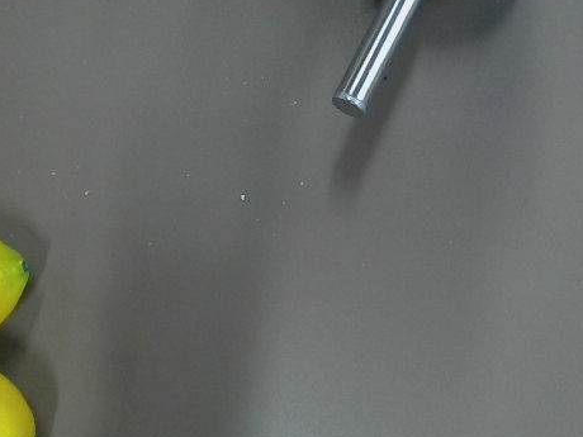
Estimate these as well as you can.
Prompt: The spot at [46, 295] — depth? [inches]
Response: About 14.5 in.

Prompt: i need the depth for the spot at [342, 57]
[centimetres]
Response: About 36.4 cm.

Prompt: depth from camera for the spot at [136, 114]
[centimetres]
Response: About 37.1 cm.

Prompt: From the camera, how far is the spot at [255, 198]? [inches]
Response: About 14.3 in.

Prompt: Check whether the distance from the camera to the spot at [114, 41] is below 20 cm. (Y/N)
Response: N.

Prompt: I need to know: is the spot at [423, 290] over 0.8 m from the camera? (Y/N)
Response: N.

